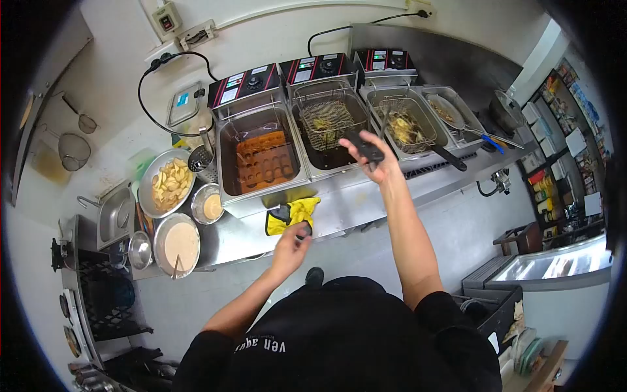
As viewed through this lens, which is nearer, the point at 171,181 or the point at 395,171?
the point at 395,171

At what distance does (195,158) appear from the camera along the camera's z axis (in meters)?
0.653

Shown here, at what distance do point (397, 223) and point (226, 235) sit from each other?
582 millimetres

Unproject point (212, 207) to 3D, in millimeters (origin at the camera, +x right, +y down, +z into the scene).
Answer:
(-381, 9, 695)

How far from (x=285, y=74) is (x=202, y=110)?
34.0 cm

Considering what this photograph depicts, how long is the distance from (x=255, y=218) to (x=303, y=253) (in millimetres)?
334

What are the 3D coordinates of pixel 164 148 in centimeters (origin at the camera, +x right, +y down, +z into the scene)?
(-78.0, -29.7, 81.2)

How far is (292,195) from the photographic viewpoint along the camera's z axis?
2.205 ft

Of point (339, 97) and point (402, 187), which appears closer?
point (402, 187)

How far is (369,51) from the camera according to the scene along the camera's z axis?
55.8 cm

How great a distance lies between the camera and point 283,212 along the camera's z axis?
0.659 metres

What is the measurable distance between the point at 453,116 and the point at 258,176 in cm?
88.5

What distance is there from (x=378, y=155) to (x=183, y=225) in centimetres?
68.5

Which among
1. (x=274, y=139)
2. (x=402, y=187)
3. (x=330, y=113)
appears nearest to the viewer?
(x=402, y=187)

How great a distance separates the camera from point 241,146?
72.6 centimetres

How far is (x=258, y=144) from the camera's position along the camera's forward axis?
0.728 m

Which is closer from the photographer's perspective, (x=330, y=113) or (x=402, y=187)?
(x=402, y=187)

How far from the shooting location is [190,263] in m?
0.615

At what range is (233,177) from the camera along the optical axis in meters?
0.674

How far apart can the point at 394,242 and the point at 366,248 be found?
114.7 cm

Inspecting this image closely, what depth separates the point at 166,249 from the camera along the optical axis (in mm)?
617

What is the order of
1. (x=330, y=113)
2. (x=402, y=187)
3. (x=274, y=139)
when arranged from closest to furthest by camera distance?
(x=402, y=187) < (x=330, y=113) < (x=274, y=139)

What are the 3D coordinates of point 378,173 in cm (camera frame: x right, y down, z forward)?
(13.6, -6.5, 39.8)
